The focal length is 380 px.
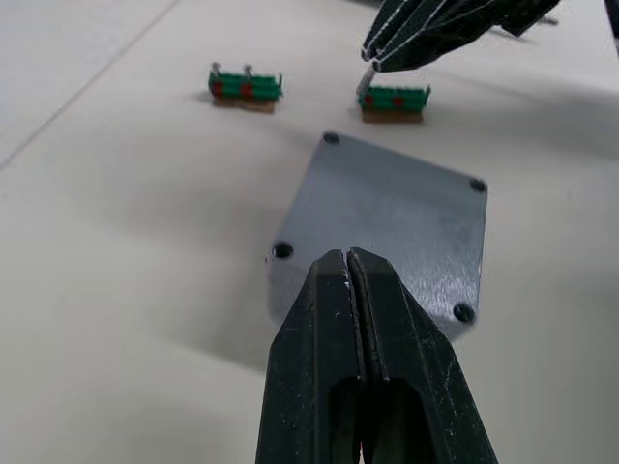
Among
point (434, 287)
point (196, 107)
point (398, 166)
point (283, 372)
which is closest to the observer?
point (283, 372)

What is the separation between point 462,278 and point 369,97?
169 mm

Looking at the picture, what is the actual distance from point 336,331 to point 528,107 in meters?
0.31

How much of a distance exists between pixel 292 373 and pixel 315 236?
7.6cm

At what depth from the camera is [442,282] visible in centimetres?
13.6

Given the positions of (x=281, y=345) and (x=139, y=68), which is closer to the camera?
(x=281, y=345)

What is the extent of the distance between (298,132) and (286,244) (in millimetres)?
135

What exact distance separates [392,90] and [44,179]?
0.22m

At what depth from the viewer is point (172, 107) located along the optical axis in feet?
0.82

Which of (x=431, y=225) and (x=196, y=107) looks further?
(x=196, y=107)

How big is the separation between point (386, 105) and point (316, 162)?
0.13 metres

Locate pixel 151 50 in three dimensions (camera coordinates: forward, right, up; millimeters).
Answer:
(285, -119, 135)

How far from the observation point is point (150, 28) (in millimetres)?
301

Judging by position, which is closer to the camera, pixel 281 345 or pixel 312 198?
pixel 281 345

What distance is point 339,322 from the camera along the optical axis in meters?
0.07

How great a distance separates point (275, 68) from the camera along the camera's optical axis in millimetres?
287

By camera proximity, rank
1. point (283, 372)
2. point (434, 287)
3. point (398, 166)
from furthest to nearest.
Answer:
1. point (398, 166)
2. point (434, 287)
3. point (283, 372)

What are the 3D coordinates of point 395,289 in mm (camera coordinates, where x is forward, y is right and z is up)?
(72, 16, -11)

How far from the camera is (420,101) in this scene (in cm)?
26.6

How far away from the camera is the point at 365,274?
7.6 cm

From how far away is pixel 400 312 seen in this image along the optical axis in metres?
0.07

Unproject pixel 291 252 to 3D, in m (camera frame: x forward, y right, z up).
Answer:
(0.131, -0.006, -0.008)

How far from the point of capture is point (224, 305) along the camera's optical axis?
0.571 ft
